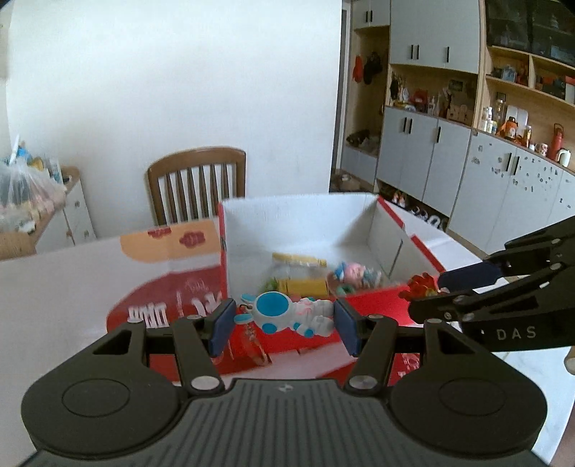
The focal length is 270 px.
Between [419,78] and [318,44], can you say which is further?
[419,78]

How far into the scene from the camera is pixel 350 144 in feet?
9.92

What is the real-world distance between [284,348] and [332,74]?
133.1 centimetres

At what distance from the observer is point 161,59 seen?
0.83m

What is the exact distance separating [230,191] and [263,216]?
2.909ft

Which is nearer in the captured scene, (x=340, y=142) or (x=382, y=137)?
(x=382, y=137)

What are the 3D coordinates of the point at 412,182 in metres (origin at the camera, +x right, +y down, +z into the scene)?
(1.204, -0.533, 2.294)

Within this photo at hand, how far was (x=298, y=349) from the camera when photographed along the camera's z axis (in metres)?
0.33

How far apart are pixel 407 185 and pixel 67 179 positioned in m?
2.60

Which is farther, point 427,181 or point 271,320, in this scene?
point 427,181

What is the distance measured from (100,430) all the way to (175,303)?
0.36m

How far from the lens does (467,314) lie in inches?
4.19

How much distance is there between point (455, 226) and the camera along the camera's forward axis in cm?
195.7

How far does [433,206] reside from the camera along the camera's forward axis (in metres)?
2.13

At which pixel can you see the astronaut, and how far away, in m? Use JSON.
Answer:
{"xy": [288, 314], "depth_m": 0.143}

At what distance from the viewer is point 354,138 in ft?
9.74

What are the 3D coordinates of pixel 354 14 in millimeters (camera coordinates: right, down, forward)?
(786, -2527, 2149)

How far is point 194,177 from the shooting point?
46.05 inches
